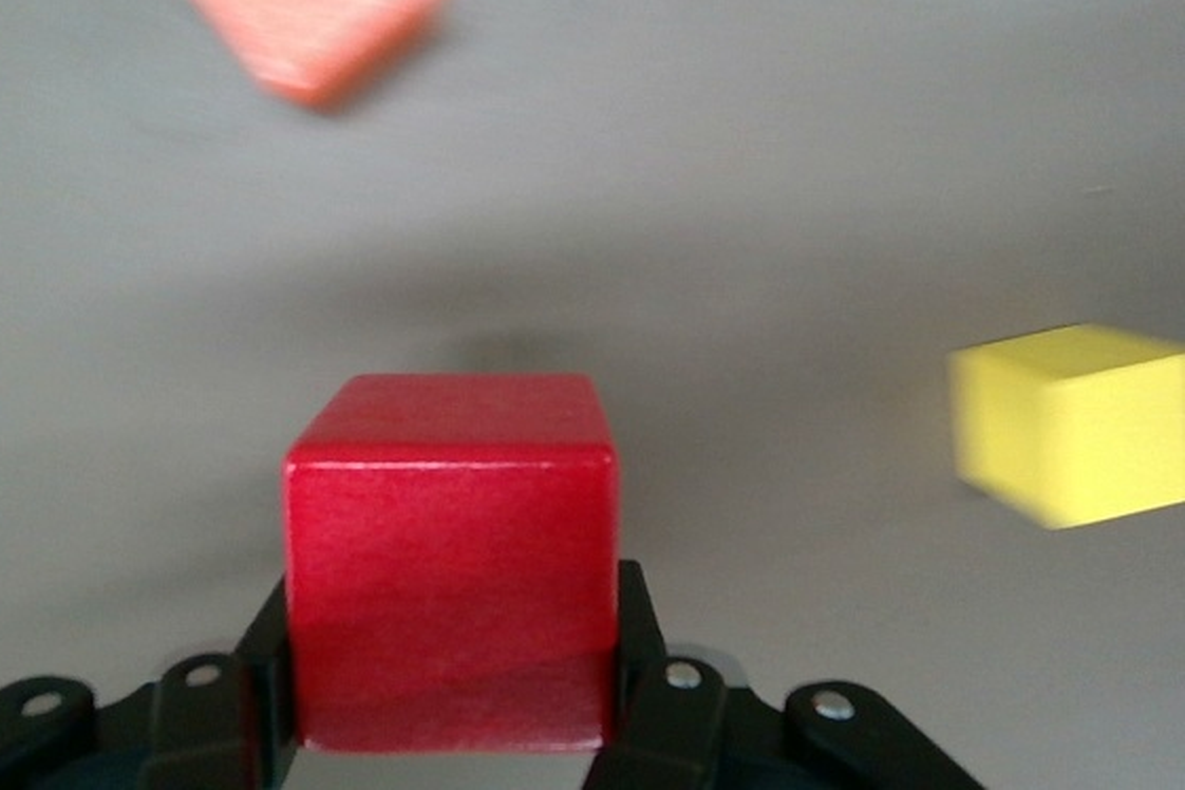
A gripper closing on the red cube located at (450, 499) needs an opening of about 5.0 centimetres.
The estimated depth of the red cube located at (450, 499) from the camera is 12.3 centimetres.
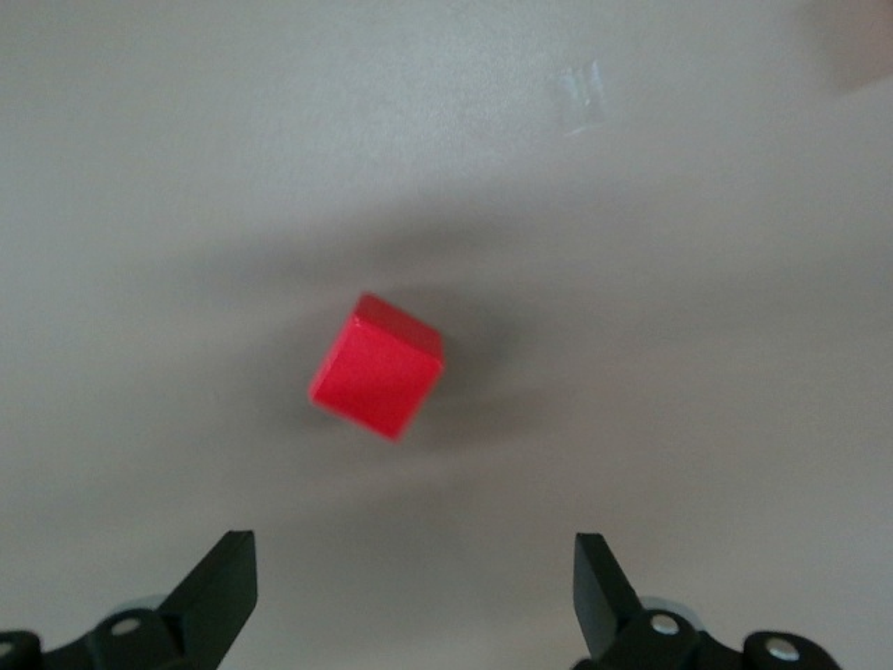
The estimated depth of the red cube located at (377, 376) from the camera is 25.2 centimetres.
